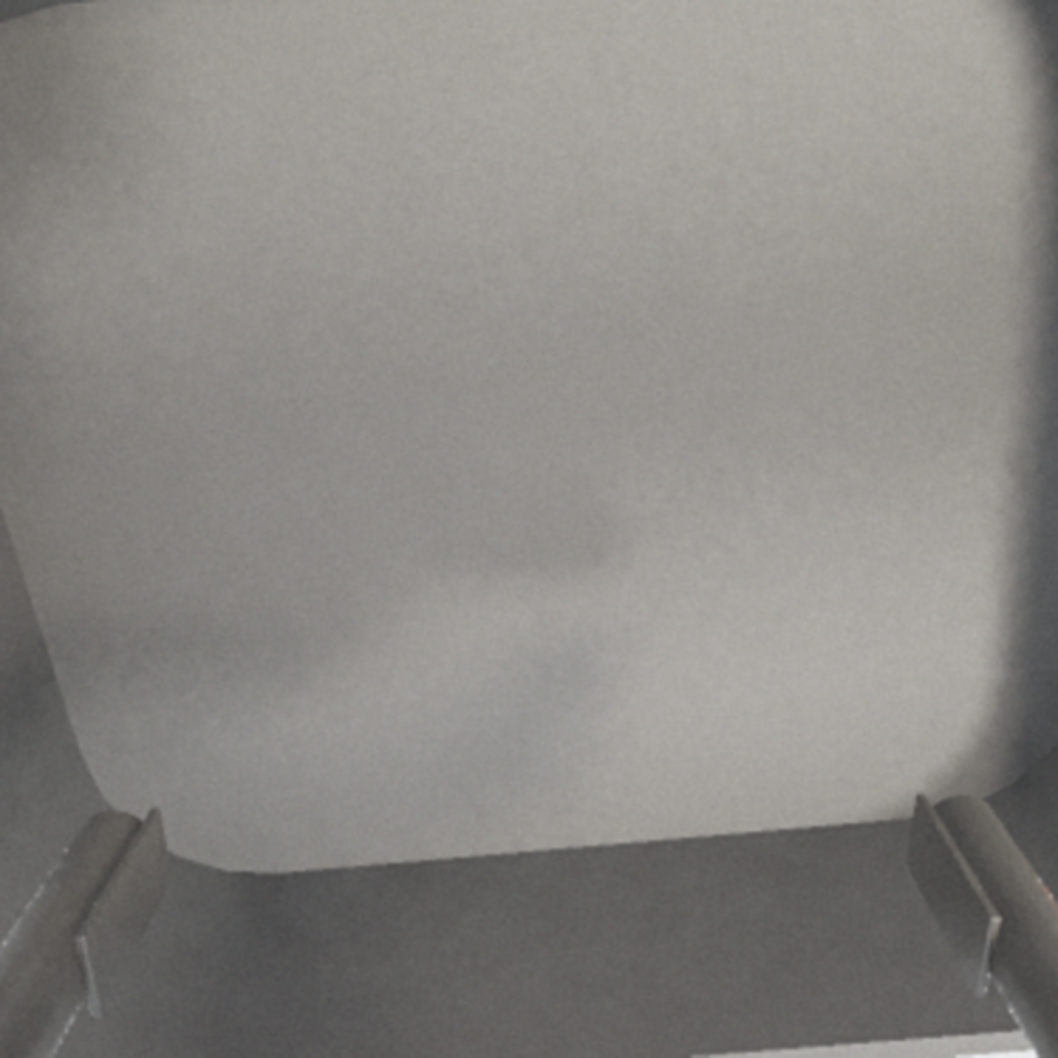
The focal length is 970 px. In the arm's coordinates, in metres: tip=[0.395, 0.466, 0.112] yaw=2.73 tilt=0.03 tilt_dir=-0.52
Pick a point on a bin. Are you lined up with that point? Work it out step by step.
Bin: pixel (564, 490)
Spot straight below the gripper: (551, 546)
Error right in the image: about 0.003 m
Error up in the image: about 0.013 m
Image right, in the arm's axes = (cos(yaw), sin(yaw)) = (cos(2.73), sin(2.73)) = (-0.916, 0.400)
Image up, in the arm's axes = (-sin(yaw), cos(yaw)) = (-0.400, -0.916)
Move = error right * image right + error up * image up = 0.003 * (-0.916, 0.400) + 0.013 * (-0.400, -0.916) = (-0.008, -0.011) m
Target = tip + move = (0.395, 0.466) + (-0.008, -0.011) = (0.387, 0.455) m
Distance to move = sqrt((-0.008)^2 + (-0.011)^2) = 0.014 m
Lined up (within 0.02 m)? 0.014 < 0.02, so yes
